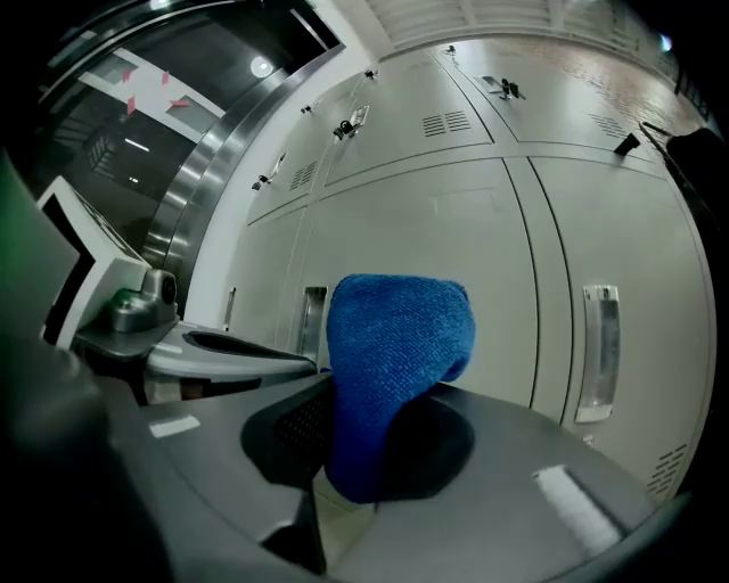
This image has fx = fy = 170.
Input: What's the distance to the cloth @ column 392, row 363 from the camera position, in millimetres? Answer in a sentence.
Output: Relative to the camera, the cloth @ column 392, row 363 sits at a depth of 66 millimetres.
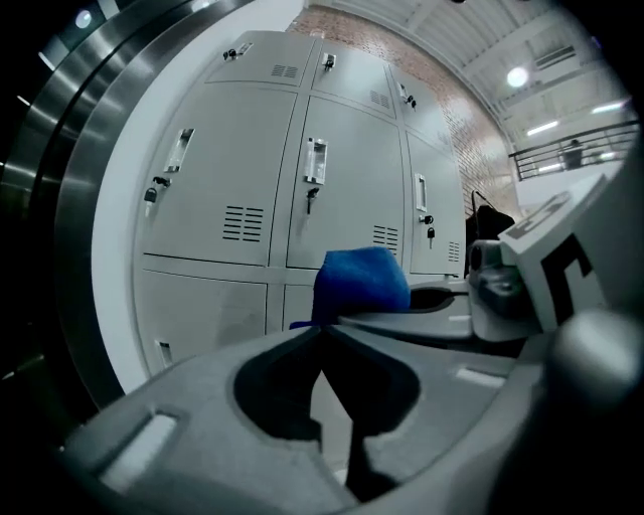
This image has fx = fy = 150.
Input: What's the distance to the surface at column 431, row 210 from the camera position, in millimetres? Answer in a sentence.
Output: Relative to the camera, the surface at column 431, row 210 sits at a depth of 364 millimetres.
